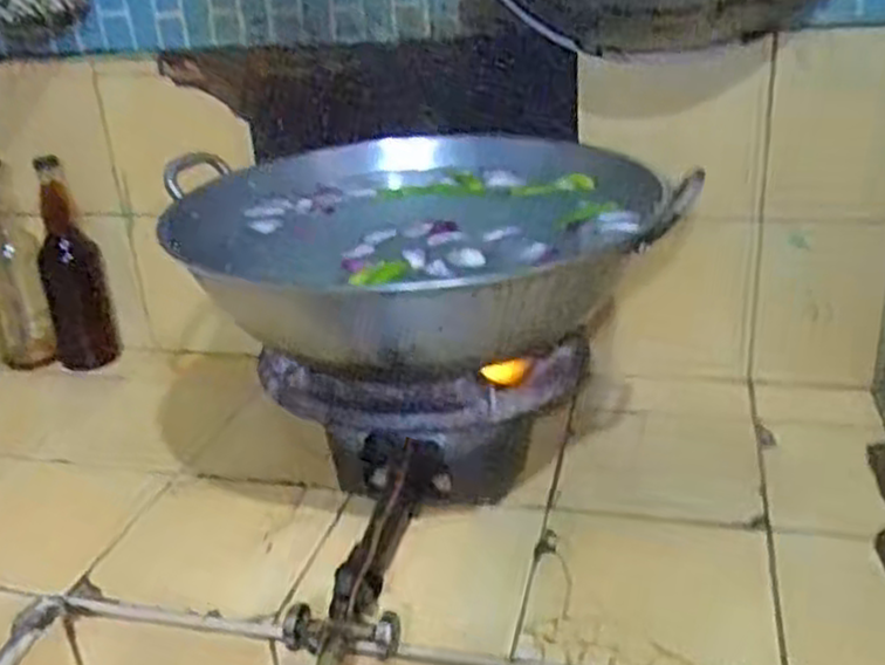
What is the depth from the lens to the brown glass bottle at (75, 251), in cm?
121.8
